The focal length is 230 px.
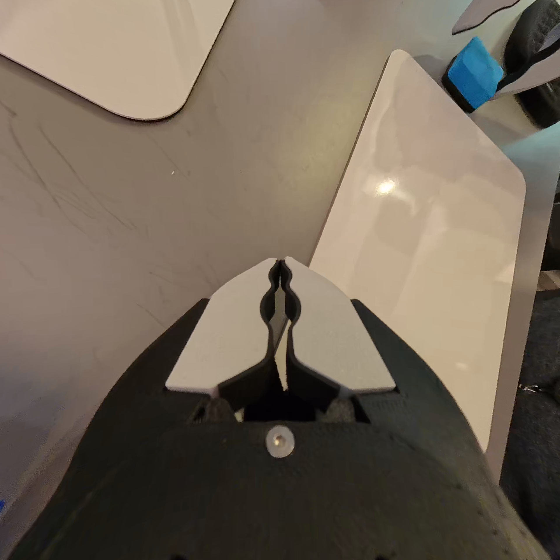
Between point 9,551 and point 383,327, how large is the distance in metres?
0.178

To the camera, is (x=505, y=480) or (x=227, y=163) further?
(x=505, y=480)

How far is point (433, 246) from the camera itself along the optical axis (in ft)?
0.700

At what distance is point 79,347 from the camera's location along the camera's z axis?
0.113 metres

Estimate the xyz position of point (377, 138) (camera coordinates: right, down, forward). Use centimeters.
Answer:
(8.3, -12.0, 19.9)

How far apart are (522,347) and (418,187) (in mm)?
211

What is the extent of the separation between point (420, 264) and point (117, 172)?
228 mm

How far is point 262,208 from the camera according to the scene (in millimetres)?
155

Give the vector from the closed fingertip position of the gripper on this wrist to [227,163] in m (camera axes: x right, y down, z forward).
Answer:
(-0.034, -0.063, 0.006)

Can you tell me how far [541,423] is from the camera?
21.9 cm

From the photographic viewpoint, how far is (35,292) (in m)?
0.109

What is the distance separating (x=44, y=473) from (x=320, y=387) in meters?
0.134

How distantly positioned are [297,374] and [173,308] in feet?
0.291

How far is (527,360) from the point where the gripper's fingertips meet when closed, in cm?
29.7

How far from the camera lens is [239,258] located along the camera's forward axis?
146 mm

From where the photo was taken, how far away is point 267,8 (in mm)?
170

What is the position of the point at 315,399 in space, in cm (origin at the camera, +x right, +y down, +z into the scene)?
(1.1, 3.6, 7.1)

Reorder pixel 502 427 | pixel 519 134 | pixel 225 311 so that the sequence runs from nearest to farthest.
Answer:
1. pixel 225 311
2. pixel 502 427
3. pixel 519 134

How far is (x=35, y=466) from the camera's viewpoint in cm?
10.3

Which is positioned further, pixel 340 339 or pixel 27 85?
pixel 27 85

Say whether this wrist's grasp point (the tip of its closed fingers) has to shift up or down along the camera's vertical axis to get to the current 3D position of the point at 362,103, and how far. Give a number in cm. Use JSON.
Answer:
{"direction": "up", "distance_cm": 13.8}

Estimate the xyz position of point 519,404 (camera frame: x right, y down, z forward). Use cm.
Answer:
(24.3, 12.6, 23.8)

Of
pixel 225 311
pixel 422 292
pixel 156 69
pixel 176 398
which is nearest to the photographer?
pixel 176 398

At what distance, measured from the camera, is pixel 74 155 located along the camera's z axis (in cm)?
11.9

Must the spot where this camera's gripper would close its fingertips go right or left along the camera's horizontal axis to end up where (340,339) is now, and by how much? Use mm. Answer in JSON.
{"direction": "right", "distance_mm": 19}

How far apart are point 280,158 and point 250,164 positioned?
0.023 m

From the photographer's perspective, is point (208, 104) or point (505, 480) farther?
point (505, 480)
